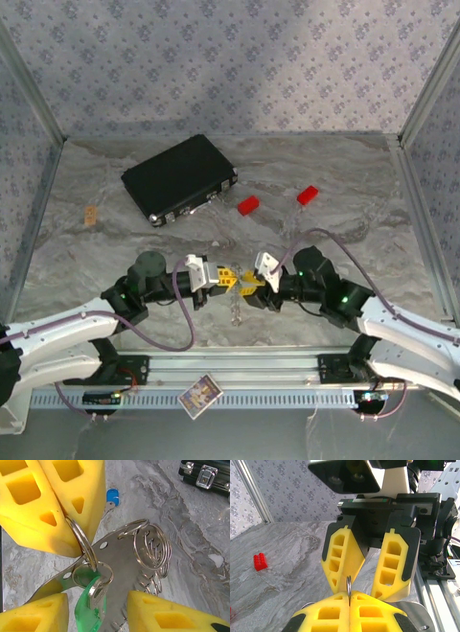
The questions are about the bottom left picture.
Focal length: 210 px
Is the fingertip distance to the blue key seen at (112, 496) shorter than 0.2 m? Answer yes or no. No
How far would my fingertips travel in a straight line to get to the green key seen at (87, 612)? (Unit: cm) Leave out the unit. 1
